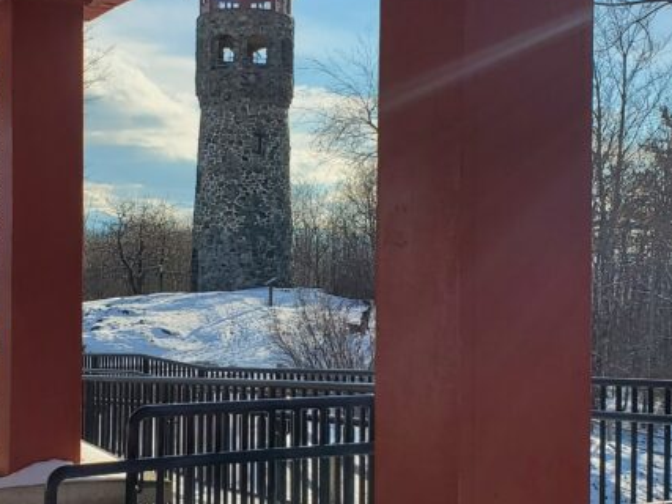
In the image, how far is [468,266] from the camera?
4.38 ft

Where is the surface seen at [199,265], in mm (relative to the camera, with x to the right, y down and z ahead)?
(-3416, 331, 25697)

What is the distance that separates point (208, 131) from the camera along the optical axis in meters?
25.4

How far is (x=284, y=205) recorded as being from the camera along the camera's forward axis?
25.9 meters

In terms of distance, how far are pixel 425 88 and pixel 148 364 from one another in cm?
774

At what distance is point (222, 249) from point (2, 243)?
72.2 feet

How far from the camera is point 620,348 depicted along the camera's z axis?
16.5 m

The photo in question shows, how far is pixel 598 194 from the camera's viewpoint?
52.5 ft

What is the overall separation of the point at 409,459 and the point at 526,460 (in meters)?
0.15

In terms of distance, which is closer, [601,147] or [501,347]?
[501,347]

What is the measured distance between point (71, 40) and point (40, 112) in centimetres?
26

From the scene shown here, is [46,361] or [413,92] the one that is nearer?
[413,92]

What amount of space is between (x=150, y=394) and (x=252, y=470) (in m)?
1.14

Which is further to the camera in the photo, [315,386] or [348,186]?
[348,186]

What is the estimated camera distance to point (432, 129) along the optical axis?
1390 mm

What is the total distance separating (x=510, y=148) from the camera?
137 cm

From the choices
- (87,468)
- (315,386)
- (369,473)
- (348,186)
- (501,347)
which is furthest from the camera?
(348,186)

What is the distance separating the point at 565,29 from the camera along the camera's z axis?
1415mm

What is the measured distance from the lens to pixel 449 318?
1352 mm

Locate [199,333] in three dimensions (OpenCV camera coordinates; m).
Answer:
(-2.60, 1.53, 19.63)

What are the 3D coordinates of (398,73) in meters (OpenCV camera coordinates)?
(0.09, -0.25, 1.44)

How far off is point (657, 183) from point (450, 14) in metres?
16.2

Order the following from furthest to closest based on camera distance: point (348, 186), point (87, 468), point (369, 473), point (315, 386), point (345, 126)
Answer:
point (348, 186) > point (345, 126) > point (315, 386) > point (369, 473) > point (87, 468)
